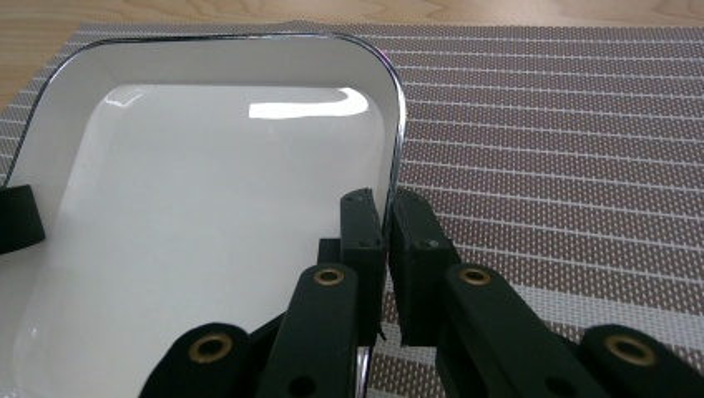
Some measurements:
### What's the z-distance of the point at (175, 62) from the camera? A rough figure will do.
Its depth is about 14cm.

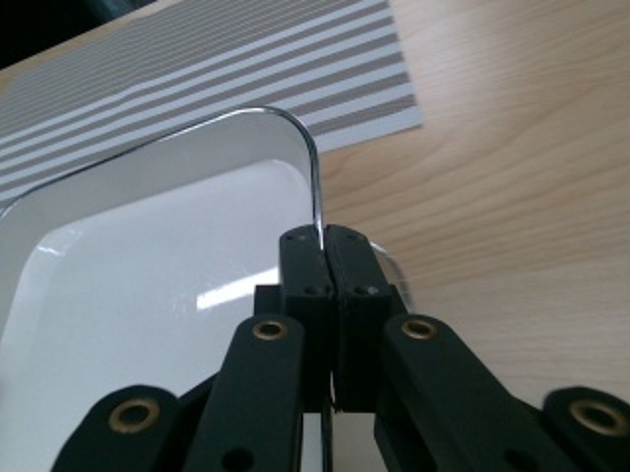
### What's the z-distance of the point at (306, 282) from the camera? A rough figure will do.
Its depth is about 8cm.

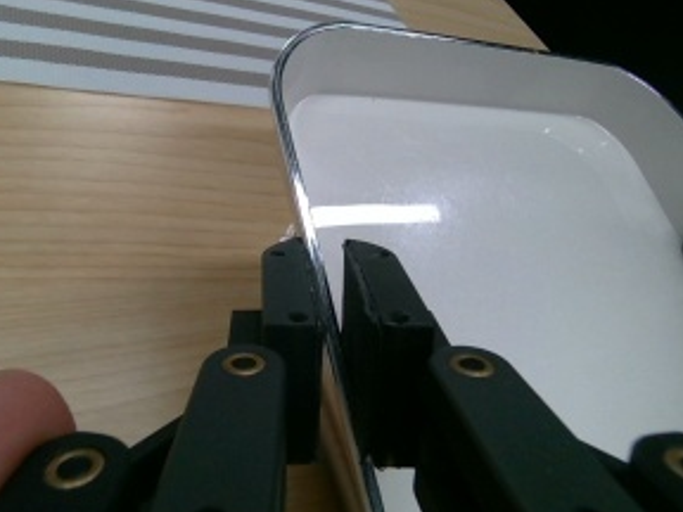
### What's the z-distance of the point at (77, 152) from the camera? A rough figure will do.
Its depth is about 17cm.

